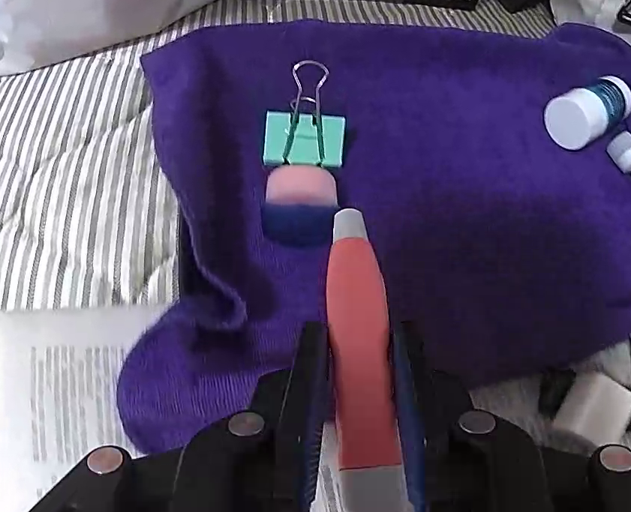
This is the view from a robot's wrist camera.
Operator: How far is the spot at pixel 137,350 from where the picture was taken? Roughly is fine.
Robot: 6 inches.
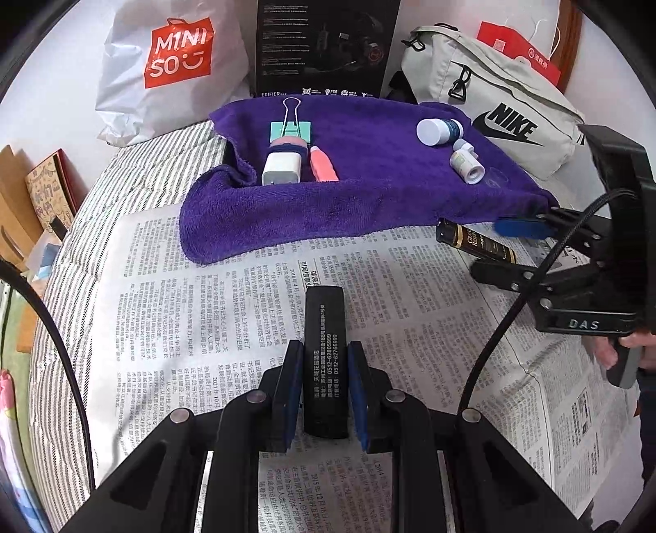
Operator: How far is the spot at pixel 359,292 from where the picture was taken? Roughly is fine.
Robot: 6 inches.
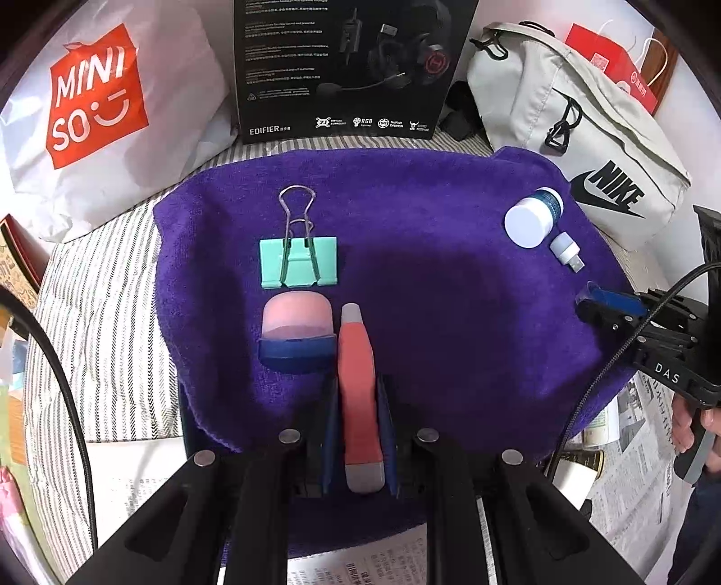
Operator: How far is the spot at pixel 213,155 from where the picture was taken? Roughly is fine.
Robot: 8 inches.
